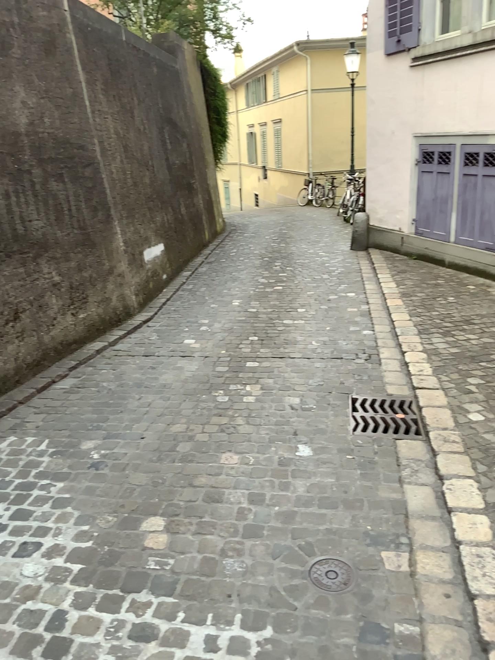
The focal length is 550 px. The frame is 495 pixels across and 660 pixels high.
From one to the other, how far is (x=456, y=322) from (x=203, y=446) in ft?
9.10

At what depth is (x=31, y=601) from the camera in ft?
6.19

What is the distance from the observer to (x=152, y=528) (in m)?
2.23

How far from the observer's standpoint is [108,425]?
3123 mm

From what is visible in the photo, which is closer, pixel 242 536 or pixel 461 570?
pixel 461 570

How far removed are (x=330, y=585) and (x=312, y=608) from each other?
125mm

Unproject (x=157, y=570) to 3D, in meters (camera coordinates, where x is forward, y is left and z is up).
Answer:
(2.00, 0.33, -0.88)

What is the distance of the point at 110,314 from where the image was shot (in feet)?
15.9

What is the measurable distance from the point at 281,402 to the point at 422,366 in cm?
108

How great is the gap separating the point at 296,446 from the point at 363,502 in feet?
1.83

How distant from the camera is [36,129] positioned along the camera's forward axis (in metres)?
3.99

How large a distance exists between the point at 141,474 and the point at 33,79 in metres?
3.06

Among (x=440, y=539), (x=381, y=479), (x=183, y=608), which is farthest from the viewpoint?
(x=381, y=479)

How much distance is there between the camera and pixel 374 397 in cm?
335

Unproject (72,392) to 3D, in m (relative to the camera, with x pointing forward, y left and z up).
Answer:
(3.61, 1.16, -0.42)

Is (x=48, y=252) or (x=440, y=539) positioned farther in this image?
(x=48, y=252)

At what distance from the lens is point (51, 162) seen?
4.14m

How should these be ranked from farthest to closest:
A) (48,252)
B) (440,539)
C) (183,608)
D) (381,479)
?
1. (48,252)
2. (381,479)
3. (440,539)
4. (183,608)

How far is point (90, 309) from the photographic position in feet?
15.0

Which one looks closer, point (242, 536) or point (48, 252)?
point (242, 536)

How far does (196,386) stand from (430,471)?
5.33ft

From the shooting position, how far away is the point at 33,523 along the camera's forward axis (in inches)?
90.1

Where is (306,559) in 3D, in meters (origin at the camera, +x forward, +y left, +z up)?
(2.04, -0.22, -0.86)
